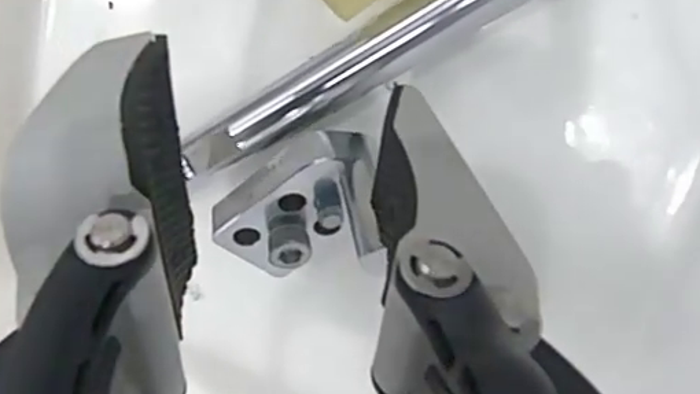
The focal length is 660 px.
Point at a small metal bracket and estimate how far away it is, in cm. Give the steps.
Pixel: (286, 220)
Edge pixels: (280, 149), (309, 262)
Apparent size = sqrt((309 - 280)^2 + (262 - 149)^2) = 117 px
Physical size: about 2.7 cm
Depth = focal length * physical size / apparent size = 660 * 2.7 / 117 = 15.2 cm
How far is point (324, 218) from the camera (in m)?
0.152
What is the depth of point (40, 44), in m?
0.193
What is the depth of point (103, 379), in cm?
8.0
